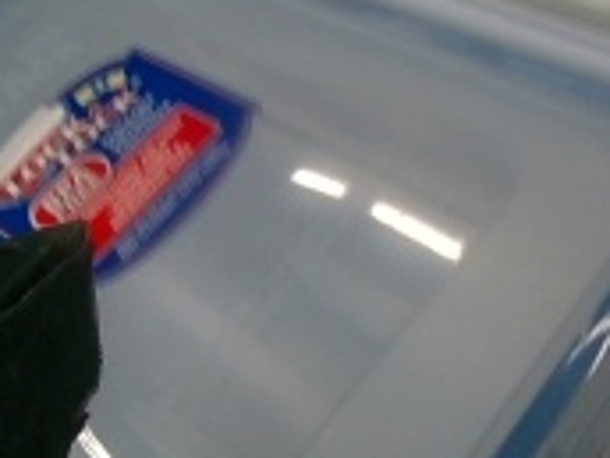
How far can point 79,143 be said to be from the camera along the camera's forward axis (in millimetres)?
160

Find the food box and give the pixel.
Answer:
(292, 285)

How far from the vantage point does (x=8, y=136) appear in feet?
0.567

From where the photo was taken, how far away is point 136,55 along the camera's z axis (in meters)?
0.174

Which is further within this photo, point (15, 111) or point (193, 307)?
point (15, 111)

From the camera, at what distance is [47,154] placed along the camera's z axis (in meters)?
0.162

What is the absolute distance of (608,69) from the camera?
0.716ft

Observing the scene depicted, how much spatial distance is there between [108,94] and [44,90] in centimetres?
2.1

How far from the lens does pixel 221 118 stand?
15.4 centimetres

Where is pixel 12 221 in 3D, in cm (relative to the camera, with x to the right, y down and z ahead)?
(-5.8, -0.1, 15.5)

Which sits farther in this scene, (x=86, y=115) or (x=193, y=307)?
(x=86, y=115)

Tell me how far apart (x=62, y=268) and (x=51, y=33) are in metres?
0.128

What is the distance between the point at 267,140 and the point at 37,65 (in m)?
0.071

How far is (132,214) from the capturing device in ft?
0.477

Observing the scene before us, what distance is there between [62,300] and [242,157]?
70 mm

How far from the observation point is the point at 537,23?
0.771ft

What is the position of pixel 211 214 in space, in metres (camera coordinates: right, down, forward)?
(-0.017, -0.003, 0.143)
